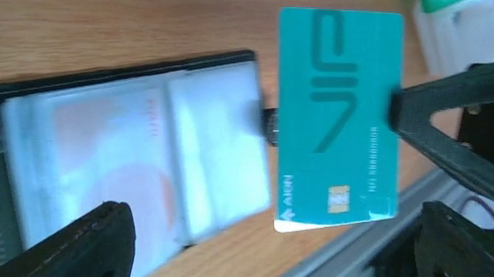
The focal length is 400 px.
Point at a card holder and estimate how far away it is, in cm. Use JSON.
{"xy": [18, 123], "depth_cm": 14.7}
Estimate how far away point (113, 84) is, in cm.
17.6
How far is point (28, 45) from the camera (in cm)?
15.8
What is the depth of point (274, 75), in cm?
27.6
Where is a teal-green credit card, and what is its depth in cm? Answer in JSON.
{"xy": [341, 56], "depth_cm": 15.3}
